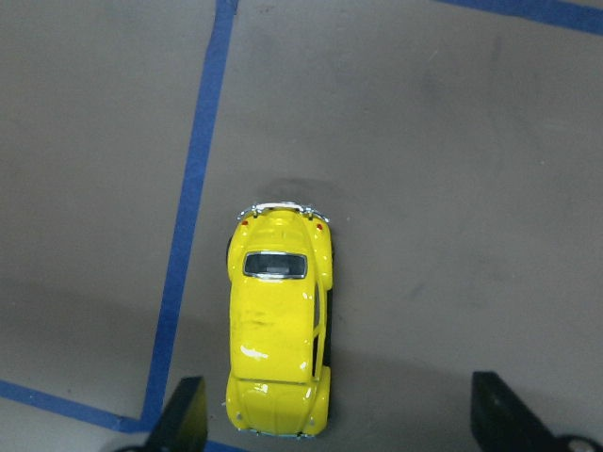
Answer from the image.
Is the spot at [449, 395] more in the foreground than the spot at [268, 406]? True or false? false
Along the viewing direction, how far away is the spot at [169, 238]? about 8.5 inches
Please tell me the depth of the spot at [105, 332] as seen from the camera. about 8.9 inches
